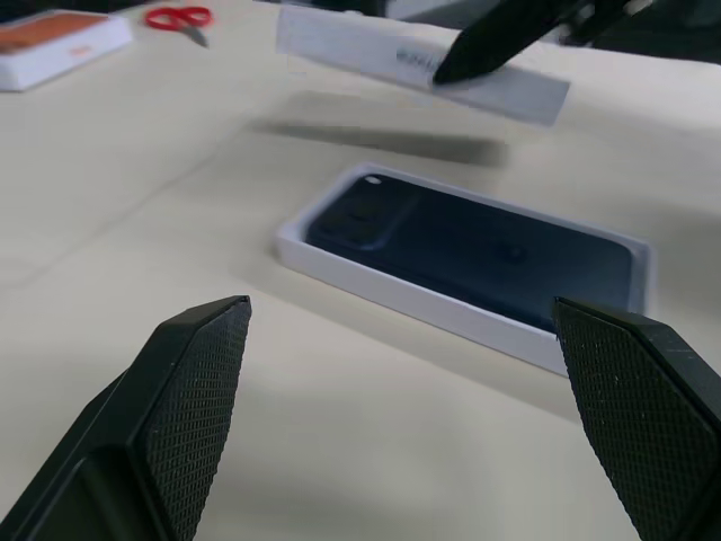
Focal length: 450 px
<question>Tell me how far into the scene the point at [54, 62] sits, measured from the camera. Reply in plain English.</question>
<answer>The camera is separated from the point at [54, 62] by 43.6 cm.</answer>
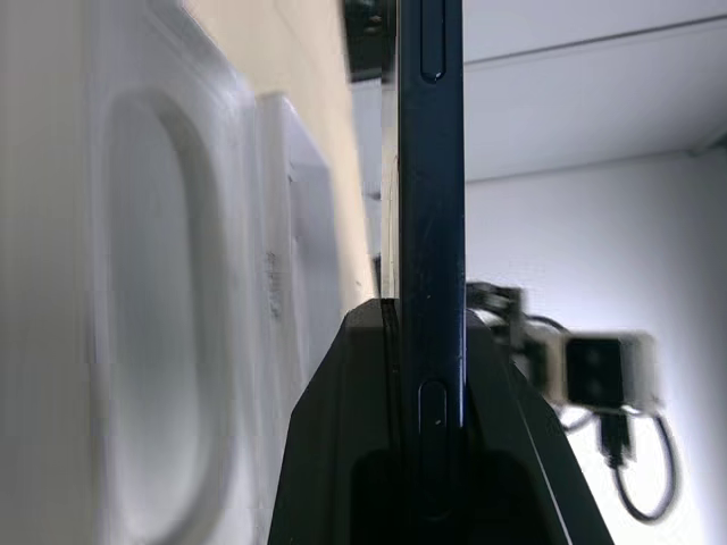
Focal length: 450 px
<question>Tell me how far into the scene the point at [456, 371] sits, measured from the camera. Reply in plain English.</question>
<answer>The camera is separated from the point at [456, 371] by 6.2 cm.</answer>
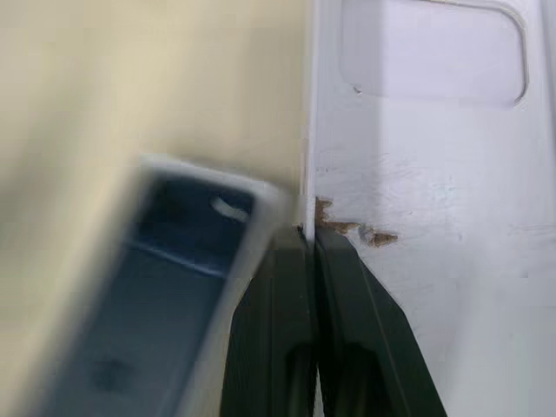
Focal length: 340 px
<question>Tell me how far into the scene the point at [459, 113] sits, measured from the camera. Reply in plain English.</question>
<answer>The camera is separated from the point at [459, 113] by 12.4 cm.</answer>
